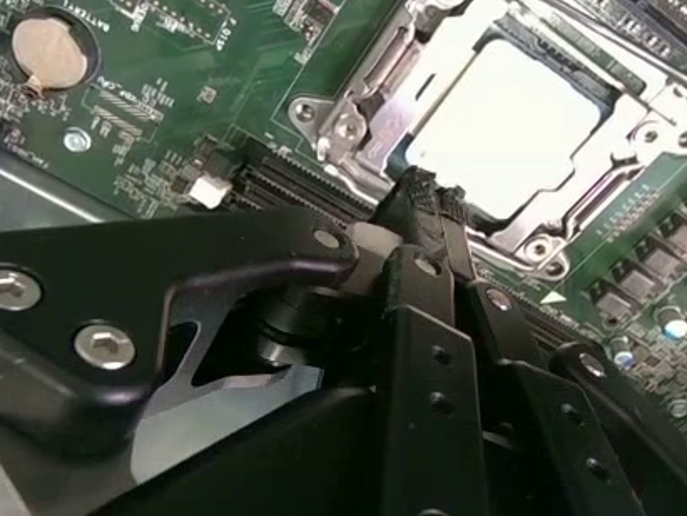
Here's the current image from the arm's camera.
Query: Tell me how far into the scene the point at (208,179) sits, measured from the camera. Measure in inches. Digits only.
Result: 7.3
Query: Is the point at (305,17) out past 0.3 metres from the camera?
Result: nope
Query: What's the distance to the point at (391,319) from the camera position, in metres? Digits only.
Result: 0.098
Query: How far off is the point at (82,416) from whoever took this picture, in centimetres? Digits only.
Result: 6.7
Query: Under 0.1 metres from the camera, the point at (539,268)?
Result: nope
